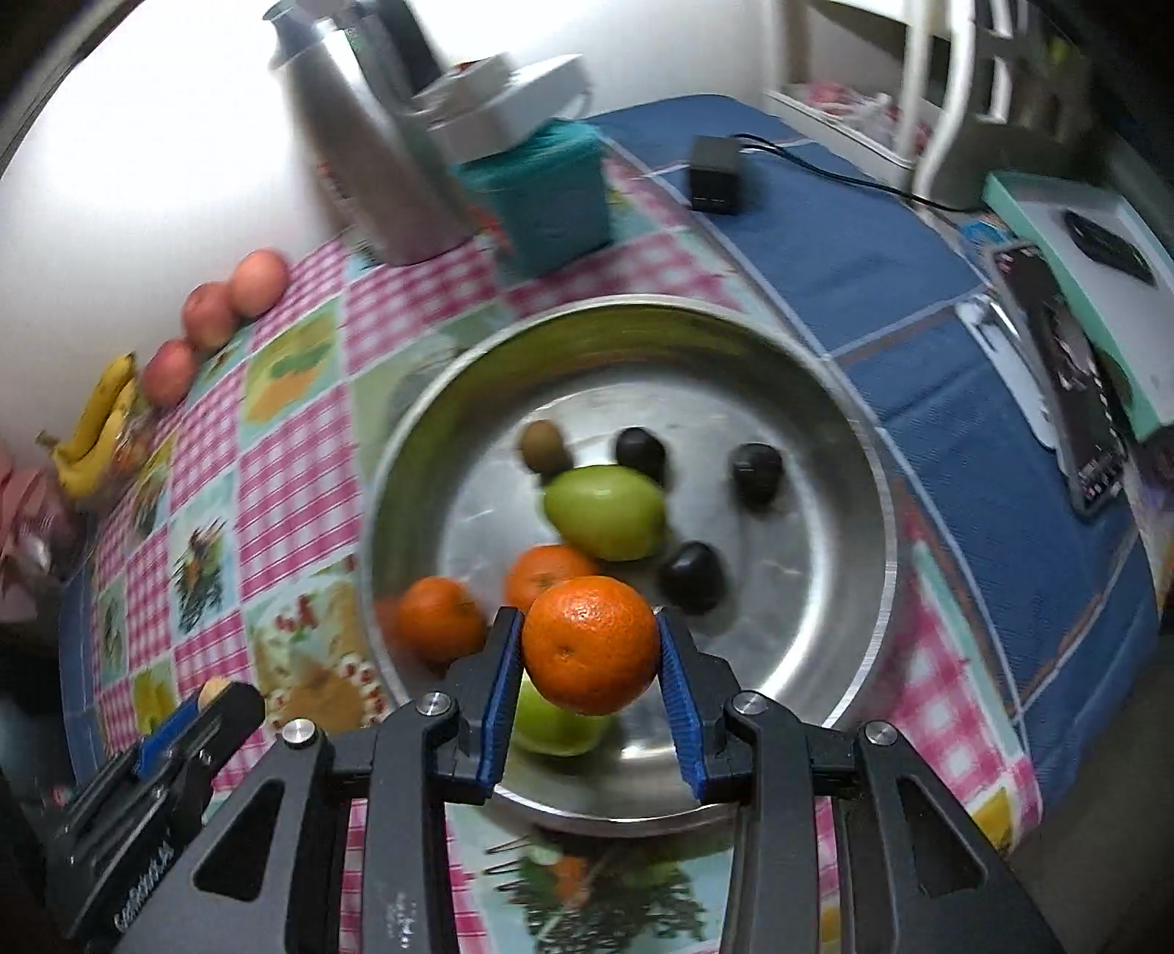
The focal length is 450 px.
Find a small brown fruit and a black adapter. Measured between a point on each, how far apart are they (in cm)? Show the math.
Small brown fruit: pixel (544, 446), depth ≈ 20.0 cm
Black adapter: pixel (716, 177), depth ≈ 23.3 cm
Difference across the image ≈ 21.9 cm
Depth difference = 23.3 - 20.0 = 3.3 cm
Straight-line distance = √(difference across the image² + depth difference²) = √(21.9² + 3.3²) = 22.1 cm
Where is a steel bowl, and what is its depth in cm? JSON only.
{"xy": [844, 456], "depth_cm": 16.6}
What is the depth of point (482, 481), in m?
0.223
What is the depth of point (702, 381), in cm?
20.9
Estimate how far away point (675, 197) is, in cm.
27.6
